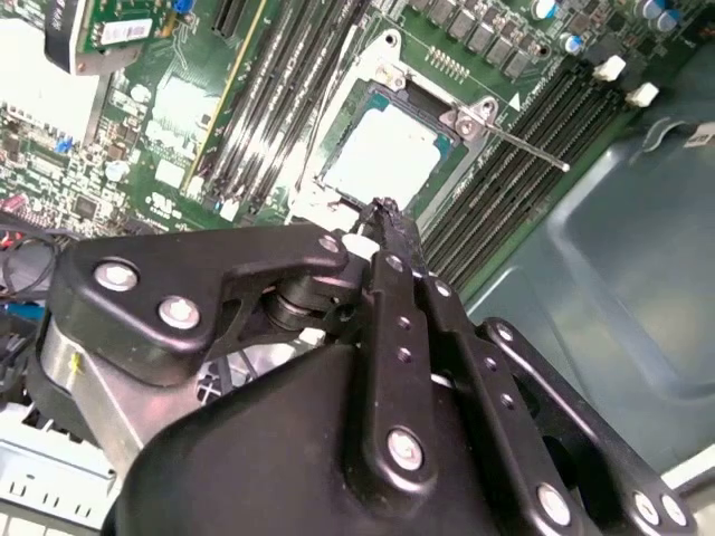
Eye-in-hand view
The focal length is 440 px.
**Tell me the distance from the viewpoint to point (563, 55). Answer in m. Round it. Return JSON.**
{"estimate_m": 0.20}

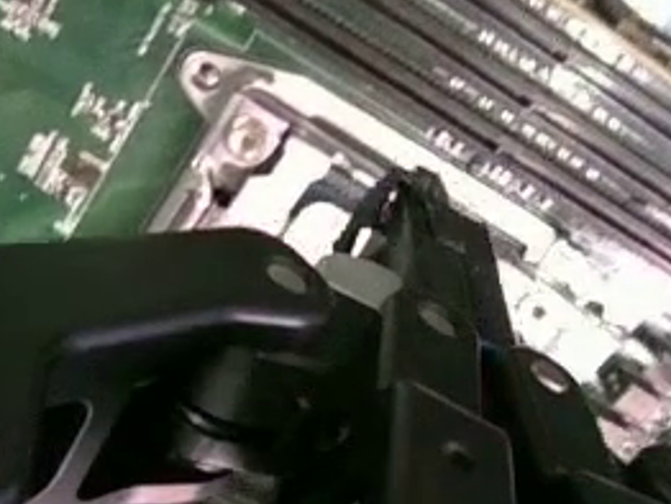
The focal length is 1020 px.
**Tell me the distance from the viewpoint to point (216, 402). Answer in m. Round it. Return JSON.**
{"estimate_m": 0.11}

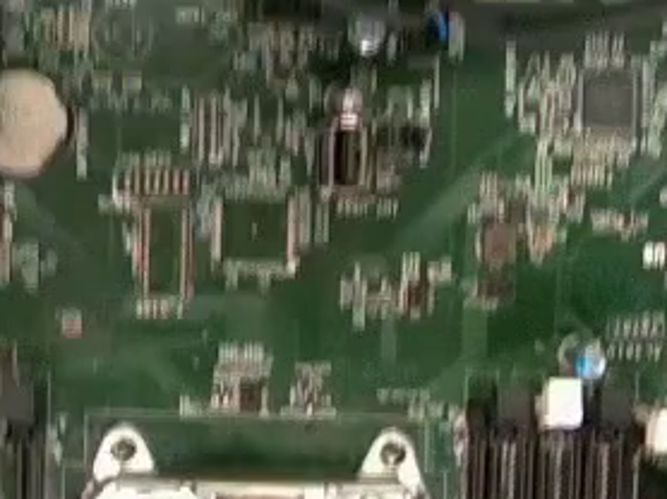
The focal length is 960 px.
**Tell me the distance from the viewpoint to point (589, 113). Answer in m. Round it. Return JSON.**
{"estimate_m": 0.21}

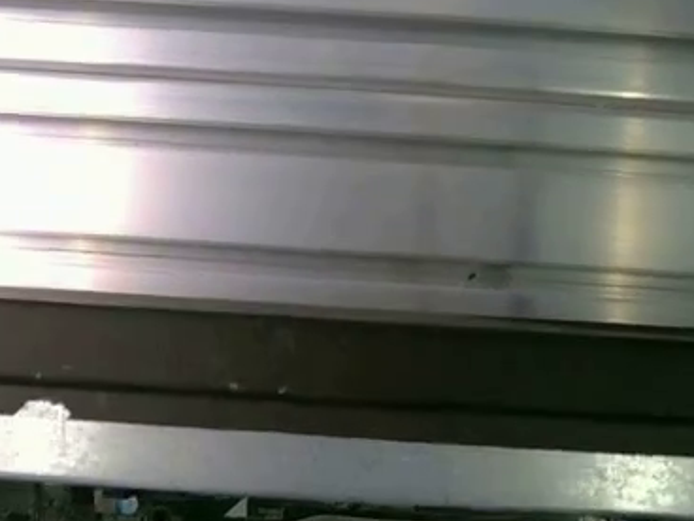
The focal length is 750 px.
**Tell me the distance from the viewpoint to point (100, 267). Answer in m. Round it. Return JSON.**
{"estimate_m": 0.25}

